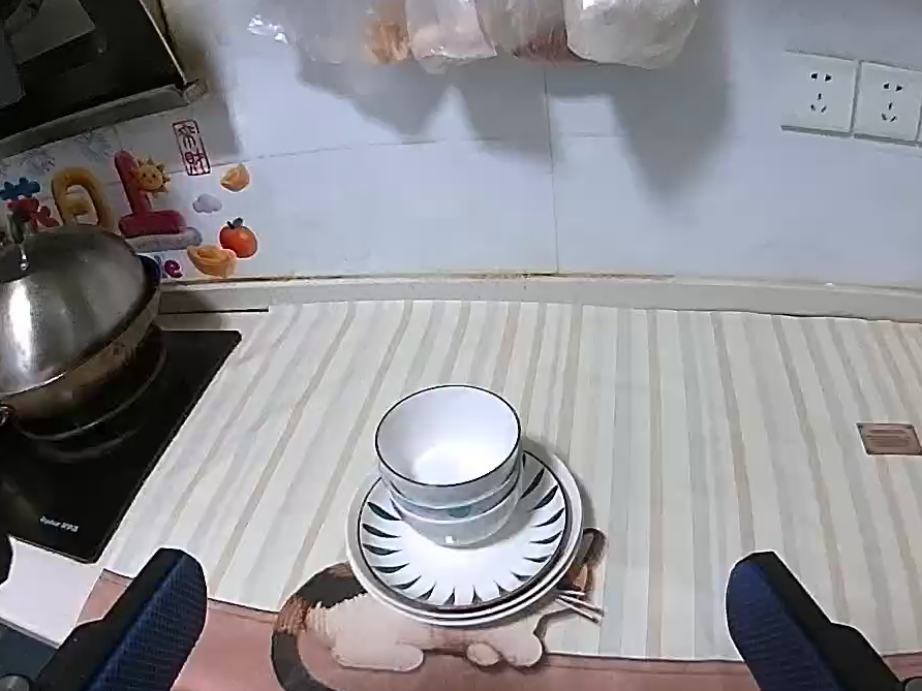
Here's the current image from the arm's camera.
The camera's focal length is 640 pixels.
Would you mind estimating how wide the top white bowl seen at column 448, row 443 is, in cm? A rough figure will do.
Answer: about 11 centimetres
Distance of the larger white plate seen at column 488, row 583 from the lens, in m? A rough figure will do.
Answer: about 0.49 metres
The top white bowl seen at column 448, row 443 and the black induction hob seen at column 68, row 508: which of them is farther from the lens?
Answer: the black induction hob
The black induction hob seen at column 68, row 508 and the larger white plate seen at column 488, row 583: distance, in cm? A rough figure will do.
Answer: about 49 centimetres
